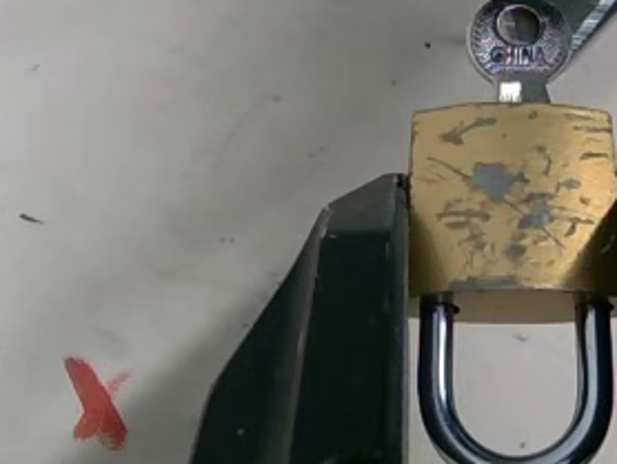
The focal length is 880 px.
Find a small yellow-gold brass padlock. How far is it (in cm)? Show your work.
Position in the image: (511, 180)
Edges: (514, 105), (514, 320)
Size in the image = 320 - 105 = 215 px
Real size ~ 2.5 cm
Distance = focal length * real size / size in the image = 880 * 2.5 / 215 = 10.2 cm
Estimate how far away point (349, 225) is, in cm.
8.5
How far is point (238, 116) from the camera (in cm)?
18.8
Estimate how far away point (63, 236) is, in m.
0.16
